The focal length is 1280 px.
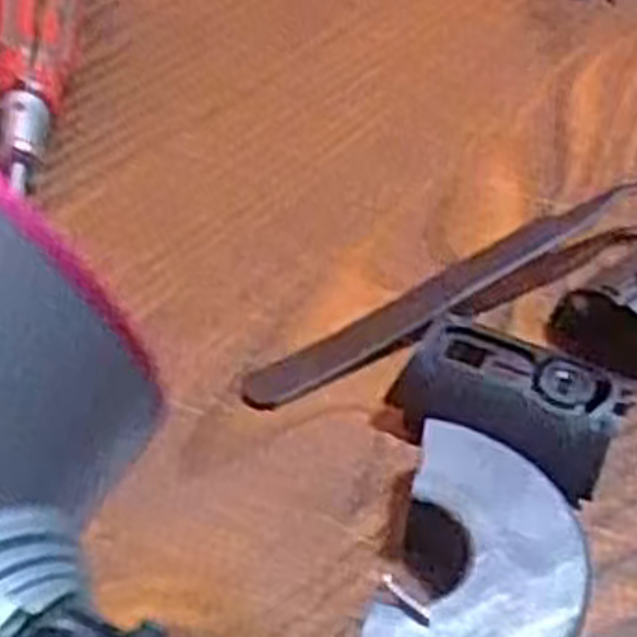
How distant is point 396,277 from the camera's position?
0.290 m

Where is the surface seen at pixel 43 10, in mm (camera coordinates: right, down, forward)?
(-72, -80, 335)

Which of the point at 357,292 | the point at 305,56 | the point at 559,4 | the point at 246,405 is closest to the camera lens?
the point at 246,405

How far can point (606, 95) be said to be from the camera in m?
0.359

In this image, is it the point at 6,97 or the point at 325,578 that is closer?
the point at 325,578

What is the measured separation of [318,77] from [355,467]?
142 millimetres

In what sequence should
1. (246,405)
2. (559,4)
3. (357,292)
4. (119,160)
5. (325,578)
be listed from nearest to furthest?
(325,578) < (246,405) < (357,292) < (119,160) < (559,4)

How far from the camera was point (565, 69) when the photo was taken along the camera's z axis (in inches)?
14.43

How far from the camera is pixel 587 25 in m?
0.390

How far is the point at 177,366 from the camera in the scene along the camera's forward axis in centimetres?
26.2

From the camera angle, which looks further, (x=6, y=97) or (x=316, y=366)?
(x=6, y=97)

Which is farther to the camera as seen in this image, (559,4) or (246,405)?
(559,4)

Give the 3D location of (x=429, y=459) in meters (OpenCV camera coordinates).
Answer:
(0.020, 0.025, 0.228)

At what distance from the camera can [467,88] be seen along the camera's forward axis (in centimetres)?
35.4

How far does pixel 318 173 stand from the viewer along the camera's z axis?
0.316m

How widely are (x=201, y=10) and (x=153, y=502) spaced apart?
180 millimetres

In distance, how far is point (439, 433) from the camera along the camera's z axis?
233 mm

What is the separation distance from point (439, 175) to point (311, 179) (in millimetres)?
33

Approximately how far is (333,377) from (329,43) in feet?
0.450

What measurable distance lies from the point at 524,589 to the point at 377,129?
15.7 cm

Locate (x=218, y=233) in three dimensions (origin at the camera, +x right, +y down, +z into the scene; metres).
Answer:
(-0.023, -0.020, 0.297)

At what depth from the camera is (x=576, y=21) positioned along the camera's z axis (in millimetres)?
391
